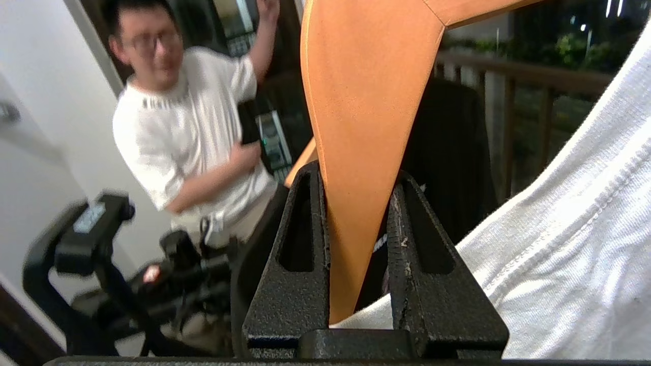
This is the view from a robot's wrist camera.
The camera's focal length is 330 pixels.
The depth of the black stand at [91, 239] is 10.0 inches.
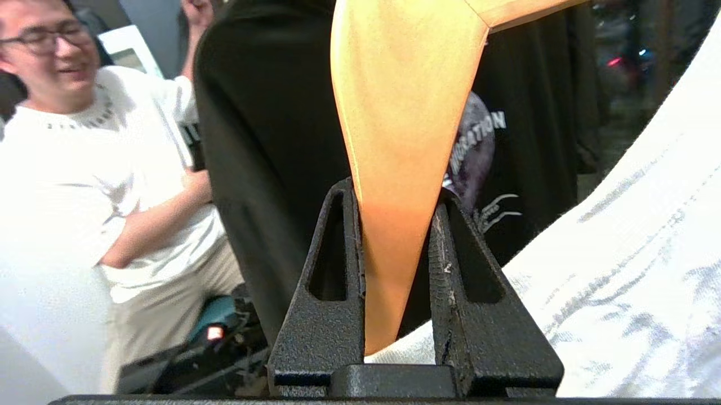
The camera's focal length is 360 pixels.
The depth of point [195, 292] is 42.5 inches.
